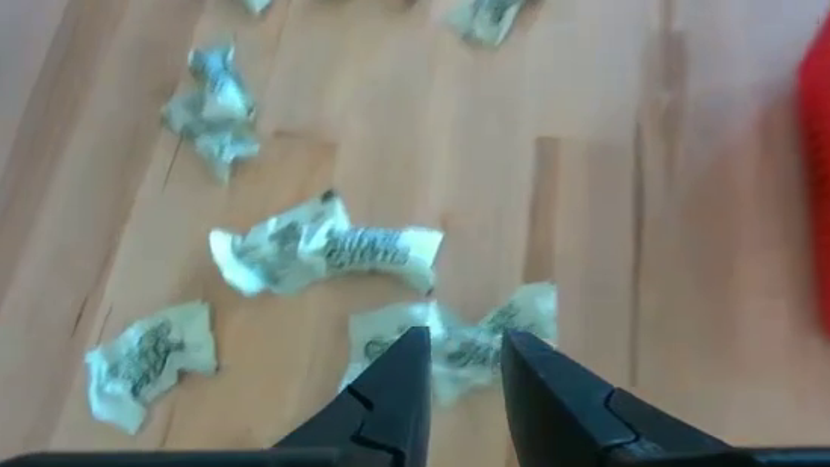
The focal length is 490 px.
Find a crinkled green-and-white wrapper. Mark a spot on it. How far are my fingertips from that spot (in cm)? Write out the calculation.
Where the fingertips would meet: at (477, 353), depth ≈ 10.9 cm
Crinkled green-and-white wrapper: at (162, 348), depth ≈ 19.5 cm
Forward = object depth - fingertip depth = 19.5 - 10.9 = 8.6 cm
Right of the fingertips ≈ -11.7 cm
Down from the fingertips ≈ 1.3 cm
Total distance = sqrt(forward^2 + right^2 + down^2) = sqrt(8.6^2 + (-11.7)^2 + 1.3^2) = 14.6 cm
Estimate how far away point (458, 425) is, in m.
0.185
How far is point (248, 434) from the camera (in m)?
0.188
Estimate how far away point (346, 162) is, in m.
0.222
